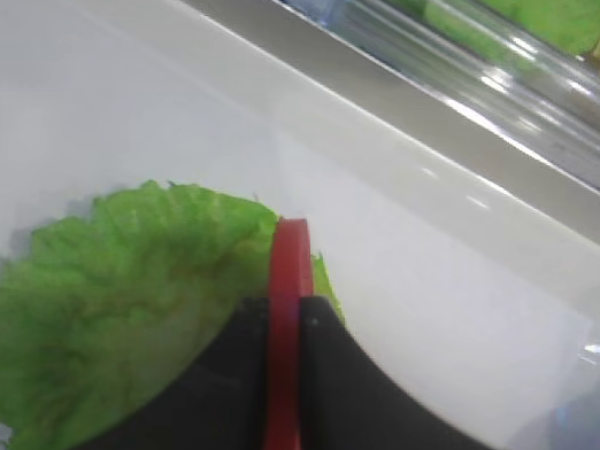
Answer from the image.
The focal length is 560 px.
Work out which of the red tomato slice at column 289, row 260 and pixel column 81, row 36 is closer to the camera.
Answer: red tomato slice at column 289, row 260
Pixel column 364, row 134 or pixel column 72, row 311: which one is nearer the camera?
Answer: pixel column 72, row 311
The red tomato slice at column 289, row 260 is how far from pixel column 478, row 43? In m, please. Just the number.
Answer: 0.107
Pixel column 504, row 103 is it farther from camera than pixel column 25, row 382? Return a boolean.
Answer: True
Find the distance between pixel column 478, row 43 and the camera. In m, please. Just the number.
Answer: 0.182
Tell me the distance from the camera to pixel column 87, row 342. In m, please. Just the number.
Answer: 0.178
